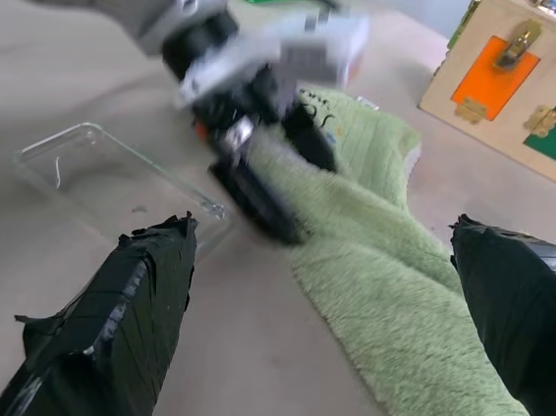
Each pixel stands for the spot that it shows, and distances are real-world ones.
* **range the spot at (507, 45) to the spot at (205, 93):** 27.8 cm
* **the spot at (439, 413) distance from viewpoint:** 16.3 cm
* **the spot at (152, 280) distance to camera:** 7.3 cm
* **viewer distance to the spot at (88, 196):** 21.3 cm
* **which nearer the spot at (418, 172) or the spot at (205, 93):** the spot at (205, 93)
* **foreground pick, the spot at (507, 45) vs the spot at (281, 186):** the spot at (281, 186)
* **Euclidean distance the spot at (418, 172) to the spot at (439, 413):** 18.5 cm
